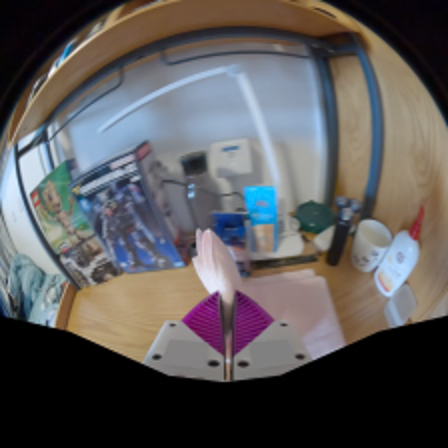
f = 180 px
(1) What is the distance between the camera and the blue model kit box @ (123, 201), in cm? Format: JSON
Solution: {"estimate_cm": 29.7}
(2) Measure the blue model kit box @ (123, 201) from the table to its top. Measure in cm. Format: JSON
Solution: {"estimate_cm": 29.7}
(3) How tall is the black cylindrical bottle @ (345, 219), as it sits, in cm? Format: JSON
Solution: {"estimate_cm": 15.4}
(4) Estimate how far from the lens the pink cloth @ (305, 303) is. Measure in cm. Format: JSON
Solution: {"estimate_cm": 28.5}
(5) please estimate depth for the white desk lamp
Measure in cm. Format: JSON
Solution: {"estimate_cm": 40.1}
